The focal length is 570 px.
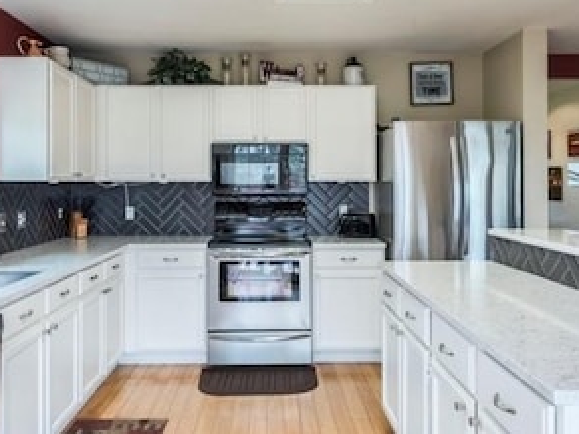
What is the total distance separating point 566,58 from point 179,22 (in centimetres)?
349

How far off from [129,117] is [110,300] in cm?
145

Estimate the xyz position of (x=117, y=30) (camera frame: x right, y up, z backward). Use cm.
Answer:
(-124, 135, -398)

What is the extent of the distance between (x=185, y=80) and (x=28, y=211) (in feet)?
4.95

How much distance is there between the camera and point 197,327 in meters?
4.25

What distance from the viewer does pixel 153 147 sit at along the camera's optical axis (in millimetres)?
4434

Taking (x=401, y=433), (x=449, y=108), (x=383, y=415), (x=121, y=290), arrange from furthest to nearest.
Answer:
(x=449, y=108) → (x=121, y=290) → (x=383, y=415) → (x=401, y=433)

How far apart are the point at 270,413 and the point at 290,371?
680 mm

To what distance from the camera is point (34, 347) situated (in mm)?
2636

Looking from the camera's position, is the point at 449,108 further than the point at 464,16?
Yes

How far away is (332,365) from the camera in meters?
4.25

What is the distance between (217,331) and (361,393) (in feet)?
3.63

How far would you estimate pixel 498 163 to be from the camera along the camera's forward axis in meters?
4.11

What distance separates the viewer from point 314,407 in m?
3.54

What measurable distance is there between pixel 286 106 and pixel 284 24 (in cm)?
74

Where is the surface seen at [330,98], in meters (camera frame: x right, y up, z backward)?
(0.32, 0.95, -4.46)

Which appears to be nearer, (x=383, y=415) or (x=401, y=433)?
(x=401, y=433)

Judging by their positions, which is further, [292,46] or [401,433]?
[292,46]

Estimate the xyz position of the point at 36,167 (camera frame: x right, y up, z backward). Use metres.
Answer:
(-1.55, 0.31, -3.44)

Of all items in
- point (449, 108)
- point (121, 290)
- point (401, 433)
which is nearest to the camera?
point (401, 433)

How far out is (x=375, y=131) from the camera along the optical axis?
4.57 m

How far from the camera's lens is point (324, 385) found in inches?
153

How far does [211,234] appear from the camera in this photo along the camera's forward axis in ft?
15.5
